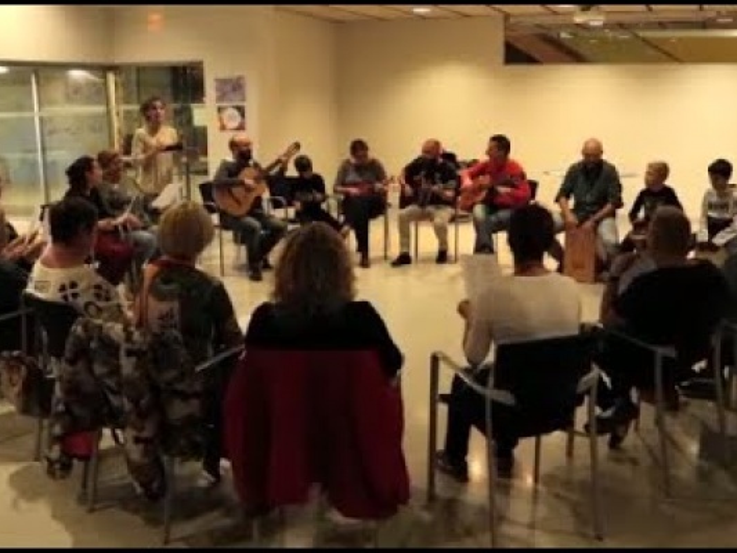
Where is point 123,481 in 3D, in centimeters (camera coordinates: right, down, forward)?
(-92, 77, 345)

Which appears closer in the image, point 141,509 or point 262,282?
point 141,509

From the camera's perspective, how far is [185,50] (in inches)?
398

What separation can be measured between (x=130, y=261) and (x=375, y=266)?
300cm

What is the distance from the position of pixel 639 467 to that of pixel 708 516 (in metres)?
0.44

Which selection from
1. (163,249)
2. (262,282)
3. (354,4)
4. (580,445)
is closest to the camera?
(163,249)

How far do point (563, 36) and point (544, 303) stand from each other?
8.83m

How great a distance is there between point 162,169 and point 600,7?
507cm

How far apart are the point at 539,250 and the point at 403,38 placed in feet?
29.2

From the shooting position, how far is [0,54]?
8.67 meters

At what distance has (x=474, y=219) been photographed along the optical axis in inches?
283

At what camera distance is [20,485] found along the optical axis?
3.42 meters

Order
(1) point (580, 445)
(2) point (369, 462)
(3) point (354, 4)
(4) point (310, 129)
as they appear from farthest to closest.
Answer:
(4) point (310, 129)
(3) point (354, 4)
(1) point (580, 445)
(2) point (369, 462)

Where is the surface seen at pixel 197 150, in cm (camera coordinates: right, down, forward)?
(-199, -147, 1058)

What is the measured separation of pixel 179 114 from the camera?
10601 mm

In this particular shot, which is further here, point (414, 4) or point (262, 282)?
point (414, 4)

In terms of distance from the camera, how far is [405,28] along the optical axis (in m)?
11.4

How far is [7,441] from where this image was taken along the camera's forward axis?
12.7 ft

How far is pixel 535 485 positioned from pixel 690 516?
56 cm

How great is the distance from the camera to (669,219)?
3.25 m

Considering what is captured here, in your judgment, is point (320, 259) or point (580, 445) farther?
point (580, 445)

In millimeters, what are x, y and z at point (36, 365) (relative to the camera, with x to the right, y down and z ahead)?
(-1287, 347, 3573)

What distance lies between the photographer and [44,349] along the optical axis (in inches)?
149
